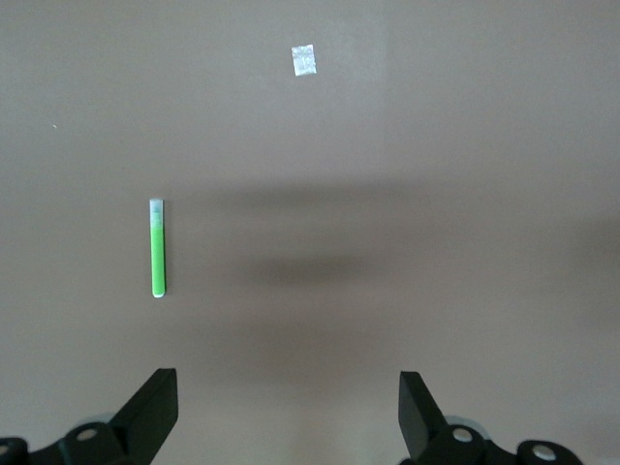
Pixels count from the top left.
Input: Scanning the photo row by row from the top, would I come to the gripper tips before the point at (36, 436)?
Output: yes
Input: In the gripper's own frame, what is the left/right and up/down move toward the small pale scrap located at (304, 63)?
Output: right 0.1 cm / up 23.1 cm
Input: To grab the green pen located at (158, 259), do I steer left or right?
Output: left
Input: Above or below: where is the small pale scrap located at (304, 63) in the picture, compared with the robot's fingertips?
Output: above
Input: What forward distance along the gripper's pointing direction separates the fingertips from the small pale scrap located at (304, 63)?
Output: around 27.1 cm
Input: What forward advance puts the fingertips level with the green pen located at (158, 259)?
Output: around 31.8 cm
